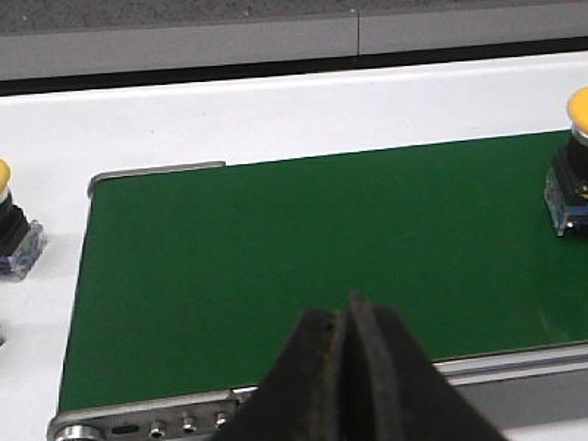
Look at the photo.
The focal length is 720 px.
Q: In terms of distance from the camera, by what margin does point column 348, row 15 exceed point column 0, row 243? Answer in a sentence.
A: Point column 348, row 15 is 12.5 cm farther back.
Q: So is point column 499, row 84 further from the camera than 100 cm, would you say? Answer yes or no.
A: no
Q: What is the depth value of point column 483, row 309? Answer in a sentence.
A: The depth is 34.6 cm.
